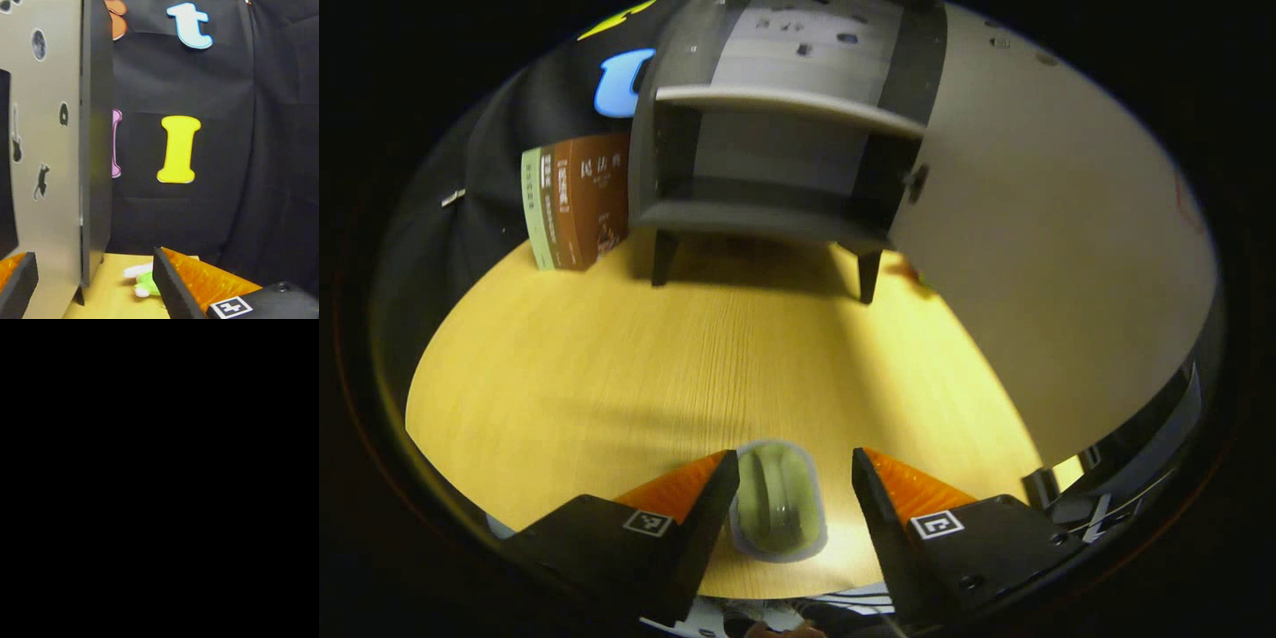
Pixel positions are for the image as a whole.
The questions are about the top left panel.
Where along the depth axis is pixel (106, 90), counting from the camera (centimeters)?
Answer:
roughly 51.9 cm
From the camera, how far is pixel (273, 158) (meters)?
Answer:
roughly 0.827 m
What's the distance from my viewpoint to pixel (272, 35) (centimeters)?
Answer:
roughly 77.0 cm
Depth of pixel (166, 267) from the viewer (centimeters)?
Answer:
roughly 12.5 cm
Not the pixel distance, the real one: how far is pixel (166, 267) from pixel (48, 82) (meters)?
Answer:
roughly 0.239 m
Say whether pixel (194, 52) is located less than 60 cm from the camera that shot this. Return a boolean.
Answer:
false
